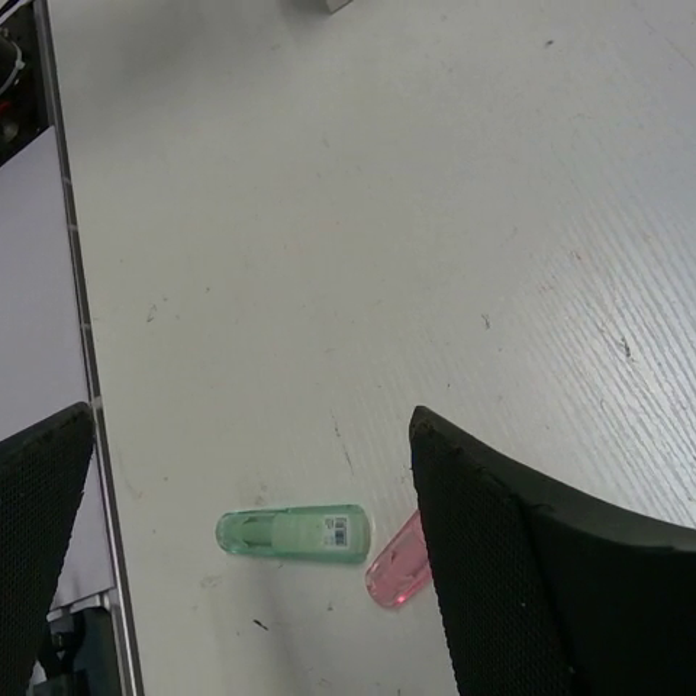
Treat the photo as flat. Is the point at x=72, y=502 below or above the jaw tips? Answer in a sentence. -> In the photo, the point at x=72, y=502 is below the jaw tips.
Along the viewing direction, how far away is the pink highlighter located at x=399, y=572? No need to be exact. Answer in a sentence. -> That's 260 millimeters.
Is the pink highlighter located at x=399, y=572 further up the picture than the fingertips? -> No.
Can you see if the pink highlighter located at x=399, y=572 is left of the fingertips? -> no
